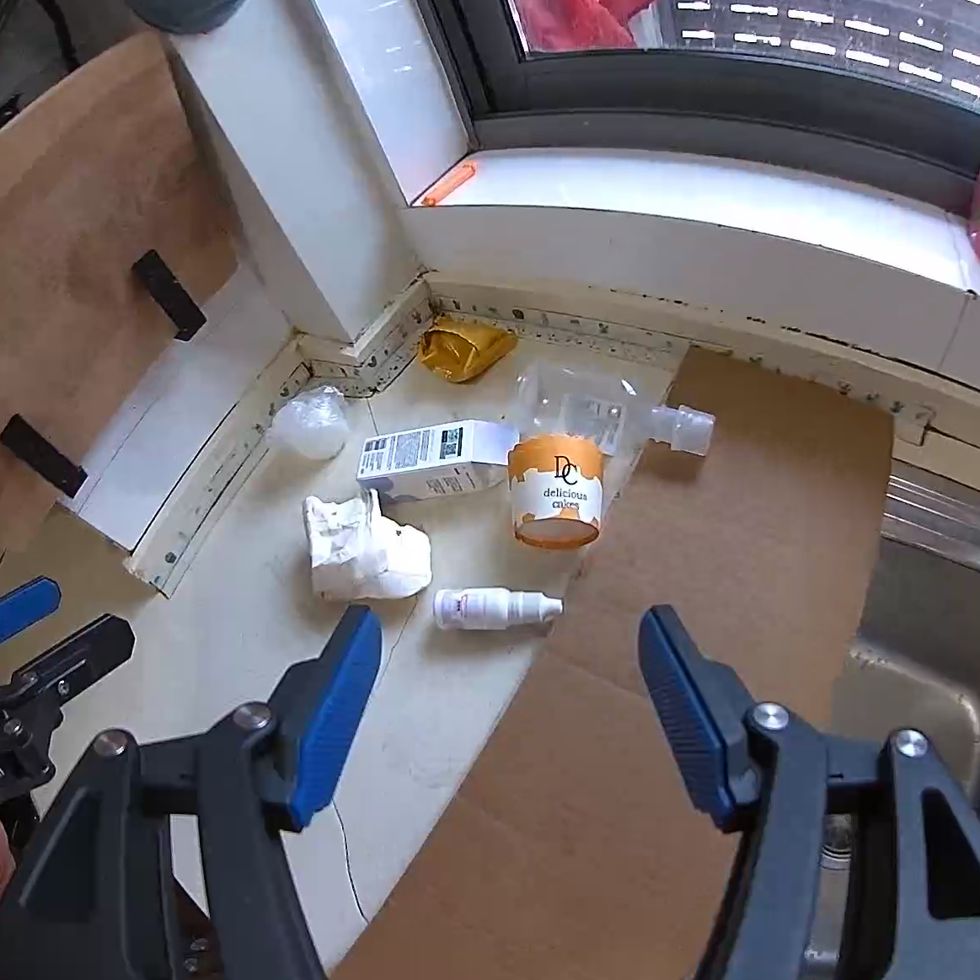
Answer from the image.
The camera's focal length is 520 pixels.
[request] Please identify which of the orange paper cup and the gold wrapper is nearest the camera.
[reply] the orange paper cup
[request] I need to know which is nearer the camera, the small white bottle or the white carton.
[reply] the small white bottle
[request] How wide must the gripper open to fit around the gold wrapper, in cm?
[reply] 7.1 cm
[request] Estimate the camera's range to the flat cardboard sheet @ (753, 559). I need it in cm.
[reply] 27.2 cm
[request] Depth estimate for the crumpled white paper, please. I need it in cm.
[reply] 30.9 cm
